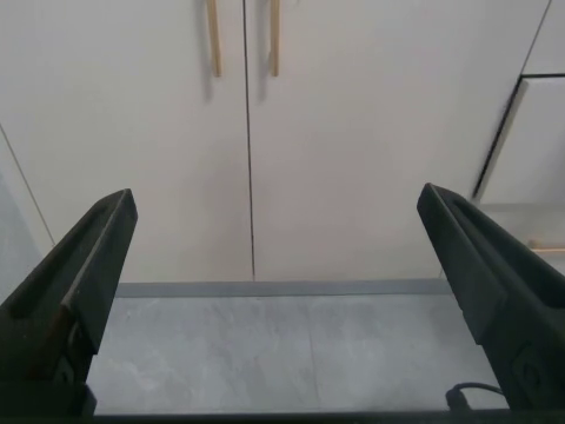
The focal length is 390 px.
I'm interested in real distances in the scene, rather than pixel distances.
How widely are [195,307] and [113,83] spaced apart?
0.569 metres

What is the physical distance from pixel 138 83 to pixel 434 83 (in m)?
0.455

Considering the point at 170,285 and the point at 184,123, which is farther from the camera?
the point at 170,285

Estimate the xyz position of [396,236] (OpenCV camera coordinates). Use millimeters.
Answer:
(233, 50, 815)

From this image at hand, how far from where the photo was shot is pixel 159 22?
1.701ft

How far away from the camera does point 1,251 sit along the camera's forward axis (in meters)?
0.633

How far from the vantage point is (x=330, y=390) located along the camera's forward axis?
79.8cm

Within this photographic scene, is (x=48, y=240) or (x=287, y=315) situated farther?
(x=287, y=315)

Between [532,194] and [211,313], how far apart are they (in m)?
0.731

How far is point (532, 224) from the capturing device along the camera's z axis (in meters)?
0.835

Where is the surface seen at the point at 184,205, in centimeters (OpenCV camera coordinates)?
(-18.8, -1.3, 71.8)

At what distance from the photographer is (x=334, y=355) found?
0.859 meters

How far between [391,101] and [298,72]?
0.158m

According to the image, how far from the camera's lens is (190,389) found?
0.780m

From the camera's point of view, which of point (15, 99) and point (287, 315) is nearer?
point (15, 99)

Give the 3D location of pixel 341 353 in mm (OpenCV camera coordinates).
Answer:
(130, 316, 862)

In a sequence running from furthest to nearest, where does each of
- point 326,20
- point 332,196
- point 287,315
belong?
point 287,315 > point 332,196 > point 326,20

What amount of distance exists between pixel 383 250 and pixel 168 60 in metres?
0.565

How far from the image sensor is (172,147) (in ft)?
2.102

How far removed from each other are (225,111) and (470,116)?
400mm

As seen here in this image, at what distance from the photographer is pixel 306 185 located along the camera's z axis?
2.345 ft

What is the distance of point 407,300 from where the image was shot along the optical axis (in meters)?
0.970

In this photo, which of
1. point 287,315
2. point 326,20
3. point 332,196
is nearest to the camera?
point 326,20
